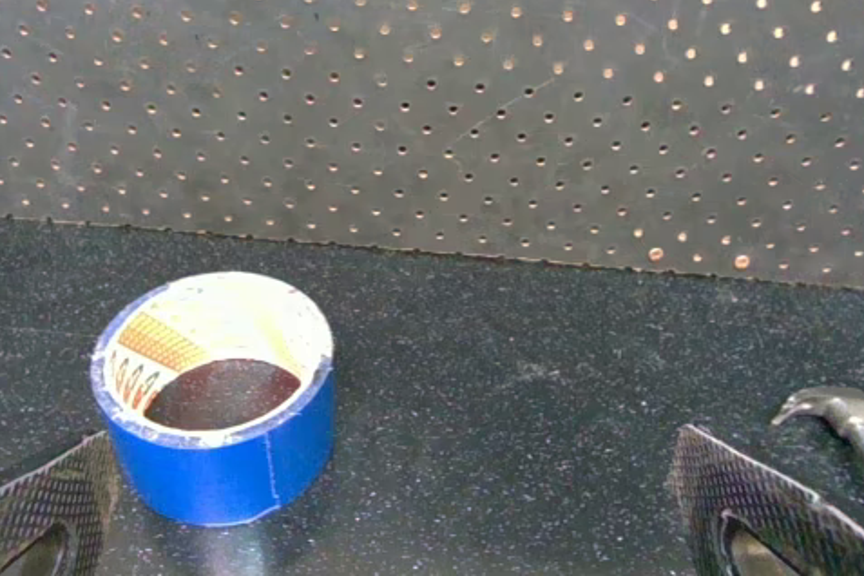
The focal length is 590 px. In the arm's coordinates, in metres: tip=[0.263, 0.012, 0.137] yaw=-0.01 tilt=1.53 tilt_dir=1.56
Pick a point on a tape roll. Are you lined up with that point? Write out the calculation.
Tape roll: pixel (214, 399)
Where the gripper would land, going straight down: below the image
Gap right in the image ≈ -0.085 m
Gap up in the image ≈ 0.109 m
Image right, in the arm's axes = (cos(yaw), sin(yaw)) = (cos(-0.01), sin(-0.01)) = (1.000, -0.010)
Image up, in the arm's axes = (-sin(yaw), cos(yaw)) = (0.010, 1.000)
Move = gap right × image right + gap up × image up = -0.085 × (1.000, -0.010) + 0.109 × (0.010, 1.000) = (-0.084, 0.110) m
Goal = tip + move = (0.263, 0.012) + (-0.084, 0.110) = (0.179, 0.122) m
Length of the move = √((-0.084)² + 0.110²) = 0.138 m
Lined up (within 0.02 m)? 0.138 ≥ 0.02, so no
